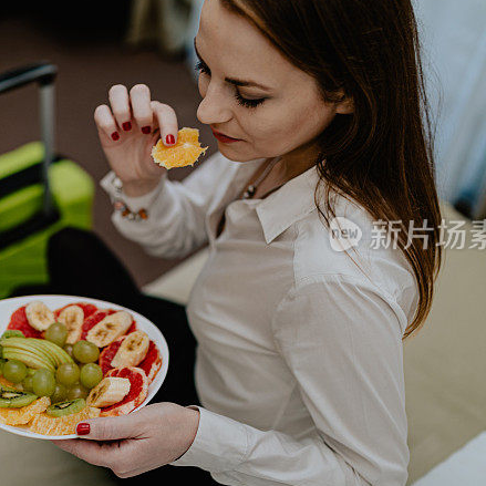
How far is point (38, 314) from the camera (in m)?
1.302
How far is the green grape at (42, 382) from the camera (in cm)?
118.7
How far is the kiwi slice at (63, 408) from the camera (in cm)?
115.0
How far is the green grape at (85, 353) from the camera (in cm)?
126.7
